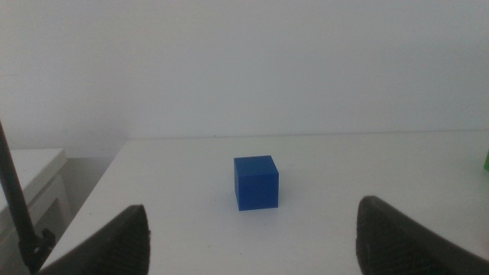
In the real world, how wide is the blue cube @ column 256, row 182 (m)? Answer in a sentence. The true width of the blue cube @ column 256, row 182 is 0.056 m.
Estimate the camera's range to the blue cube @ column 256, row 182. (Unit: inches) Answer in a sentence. The camera sees the blue cube @ column 256, row 182 at a depth of 17.3 in.
